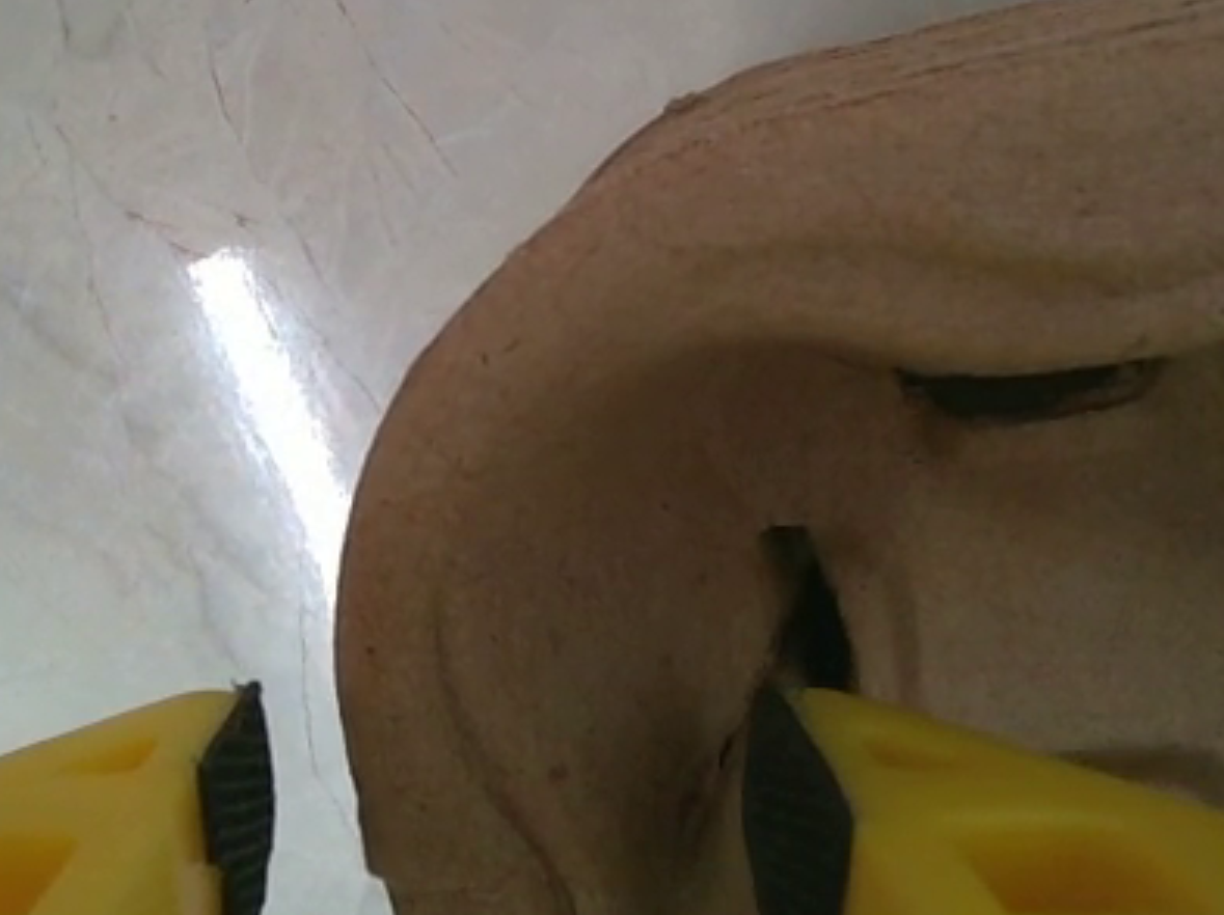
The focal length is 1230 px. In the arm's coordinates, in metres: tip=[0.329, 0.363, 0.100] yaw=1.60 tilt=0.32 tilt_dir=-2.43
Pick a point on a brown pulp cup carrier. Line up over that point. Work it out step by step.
Brown pulp cup carrier: at (1016, 368)
Going straight down, the gripper lands at: (506, 754)
Gap right in the image ≈ 0.032 m
Gap up in the image ≈ 0.033 m
Image right, in the arm's axes = (cos(yaw), sin(yaw)) = (cos(1.60), sin(1.60)) = (-0.029, 1.000)
Image up, in the arm's axes = (-sin(yaw), cos(yaw)) = (-1.000, -0.029)
Move = gap right × image right + gap up × image up = 0.032 × (-0.029, 1.000) + 0.033 × (-1.000, -0.029) = (-0.034, 0.031) m
New position = tip + move = (0.329, 0.363) + (-0.034, 0.031) = (0.295, 0.394) m
Distance to move = √((-0.034)² + 0.031²) = 0.046 m
Lined up before moving (within 0.02 m)? 0.046 ≥ 0.02, so no
